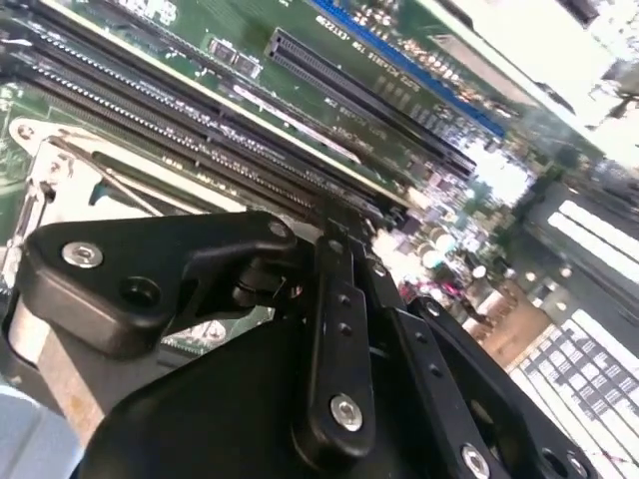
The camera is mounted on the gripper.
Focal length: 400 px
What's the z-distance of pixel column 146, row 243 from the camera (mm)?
Maybe 80 mm.
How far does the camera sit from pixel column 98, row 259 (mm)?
The camera is 70 mm from pixel column 98, row 259.
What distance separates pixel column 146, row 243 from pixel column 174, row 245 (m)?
I get 0.006 m.
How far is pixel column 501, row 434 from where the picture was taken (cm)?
8.3 cm, roughly.
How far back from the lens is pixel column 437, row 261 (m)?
Depth: 0.174 m.
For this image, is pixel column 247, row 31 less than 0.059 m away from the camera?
No
